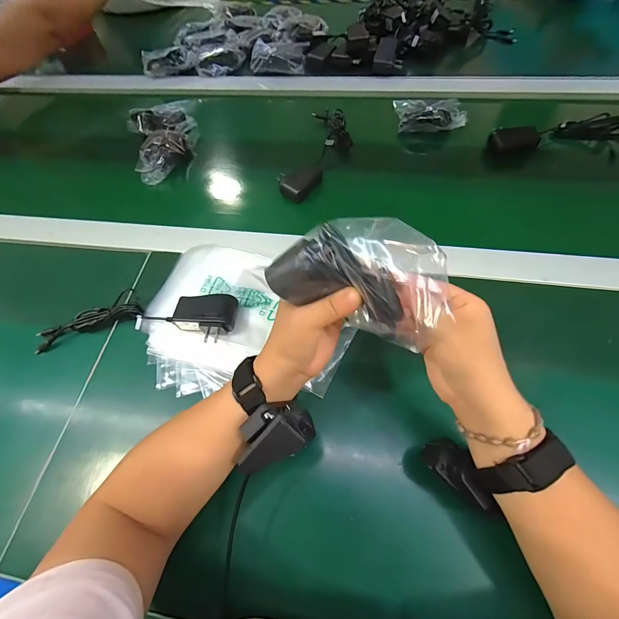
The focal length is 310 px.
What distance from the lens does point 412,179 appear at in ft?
2.15

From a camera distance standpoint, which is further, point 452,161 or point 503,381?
point 452,161

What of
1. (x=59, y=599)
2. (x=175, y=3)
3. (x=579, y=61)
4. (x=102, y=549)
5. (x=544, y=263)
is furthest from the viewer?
(x=175, y=3)

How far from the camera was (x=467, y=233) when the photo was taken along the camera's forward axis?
27.87 inches

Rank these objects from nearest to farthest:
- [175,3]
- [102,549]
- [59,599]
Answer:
[59,599], [102,549], [175,3]

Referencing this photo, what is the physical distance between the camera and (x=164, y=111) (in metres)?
0.63

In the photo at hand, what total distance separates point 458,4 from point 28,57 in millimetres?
1080

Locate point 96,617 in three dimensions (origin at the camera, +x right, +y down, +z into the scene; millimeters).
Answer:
(-124, 180, 182)

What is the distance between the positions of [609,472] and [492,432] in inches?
15.27

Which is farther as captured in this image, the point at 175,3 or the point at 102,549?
the point at 175,3

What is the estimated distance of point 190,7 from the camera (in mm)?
952

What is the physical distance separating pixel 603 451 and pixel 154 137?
35.43 inches

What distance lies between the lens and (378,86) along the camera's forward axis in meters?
0.70

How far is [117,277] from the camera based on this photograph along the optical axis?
501 millimetres

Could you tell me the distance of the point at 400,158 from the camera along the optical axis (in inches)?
24.61

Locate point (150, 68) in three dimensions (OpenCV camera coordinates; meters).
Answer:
(-0.375, -0.567, 0.736)

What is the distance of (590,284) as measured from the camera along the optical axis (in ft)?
1.35

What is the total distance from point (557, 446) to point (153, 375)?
0.41m

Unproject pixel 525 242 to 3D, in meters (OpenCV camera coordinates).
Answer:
(0.488, -0.151, 0.707)

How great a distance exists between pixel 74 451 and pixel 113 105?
938 millimetres

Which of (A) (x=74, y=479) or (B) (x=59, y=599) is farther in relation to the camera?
(A) (x=74, y=479)

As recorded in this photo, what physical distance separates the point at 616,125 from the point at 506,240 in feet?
0.81

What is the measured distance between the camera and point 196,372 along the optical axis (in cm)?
38.4
